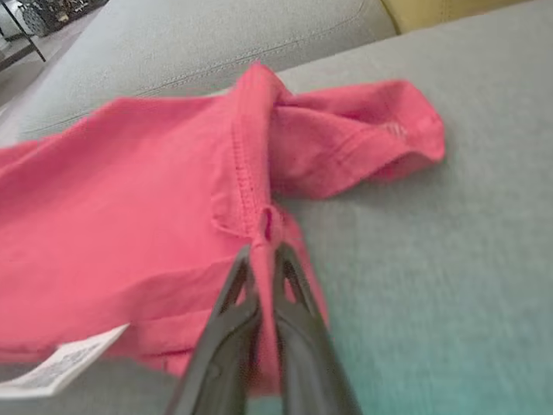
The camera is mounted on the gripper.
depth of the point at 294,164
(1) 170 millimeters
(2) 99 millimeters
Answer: 1
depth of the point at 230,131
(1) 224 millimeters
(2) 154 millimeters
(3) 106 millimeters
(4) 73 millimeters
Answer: 2
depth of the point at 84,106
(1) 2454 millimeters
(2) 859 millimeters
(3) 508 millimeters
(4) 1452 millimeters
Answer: 3
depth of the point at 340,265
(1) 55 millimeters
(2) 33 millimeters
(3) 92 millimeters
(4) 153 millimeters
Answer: 4
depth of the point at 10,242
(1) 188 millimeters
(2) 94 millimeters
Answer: 1
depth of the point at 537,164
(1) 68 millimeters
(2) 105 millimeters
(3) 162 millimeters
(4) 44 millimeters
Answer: 3
